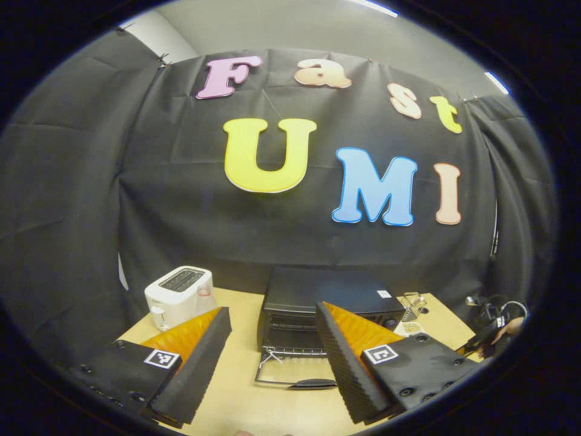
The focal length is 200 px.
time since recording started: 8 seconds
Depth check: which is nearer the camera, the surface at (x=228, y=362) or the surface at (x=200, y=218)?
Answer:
the surface at (x=228, y=362)
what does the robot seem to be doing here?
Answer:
maybe opening or closing an oven
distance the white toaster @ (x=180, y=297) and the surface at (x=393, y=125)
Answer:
~1028 mm
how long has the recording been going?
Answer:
8 seconds
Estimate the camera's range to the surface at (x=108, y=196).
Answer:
~522 mm
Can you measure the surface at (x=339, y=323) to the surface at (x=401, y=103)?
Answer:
~993 mm
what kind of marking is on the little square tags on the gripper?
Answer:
a black and white square code pattern
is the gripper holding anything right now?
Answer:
no, its jaws are open and there's nothing between them.
